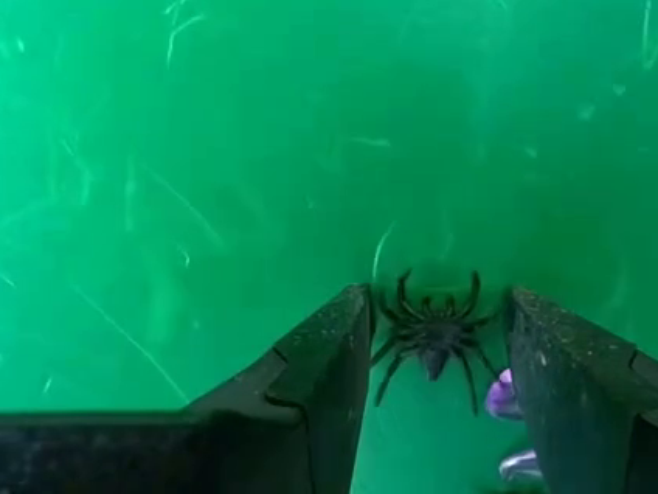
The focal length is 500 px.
end effector centering move for the black spider at (x=432, y=334) ... 0.2 cm to the left, 0.3 cm down
